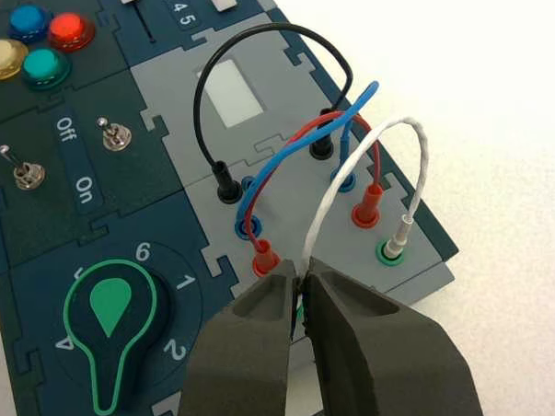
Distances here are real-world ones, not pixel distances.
- How distant is the spot at pixel (430, 336) from the spot at pixel (369, 300)? Round it.
- 2 centimeters
- How distant is the spot at pixel (495, 352) from the spot at pixel (124, 152)? Round it.
- 26 centimeters
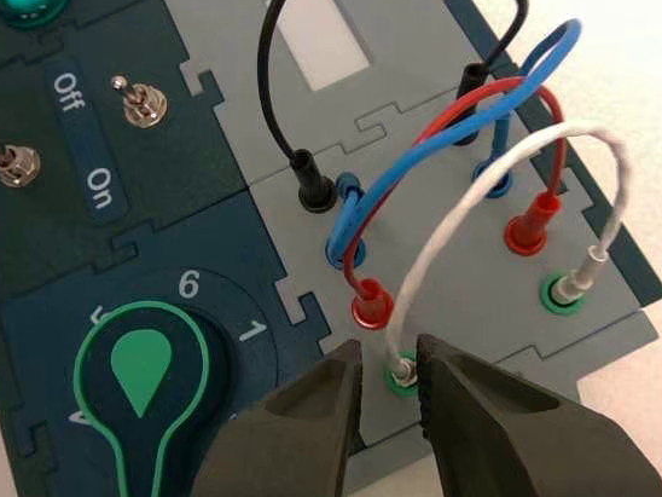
- How distant is the green knob at pixel (141, 375) from the green socket at pixel (563, 294)? Round it.
- 13 centimeters
- How distant is the spot at pixel (65, 47) from the spot at pixel (133, 237)? Round it.
- 9 centimeters
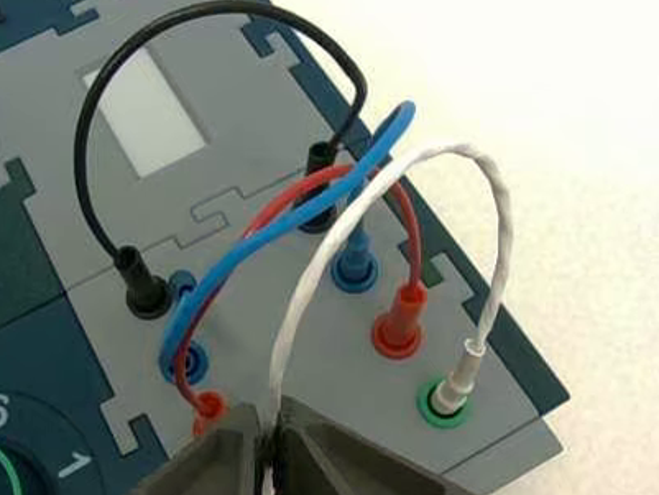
- How distant is the spot at pixel (595, 51) from the spot at pixel (155, 280)? Round it.
- 26 centimeters
- How distant is the spot at pixel (626, 189) from the spot at pixel (350, 7)? Round it.
- 16 centimeters
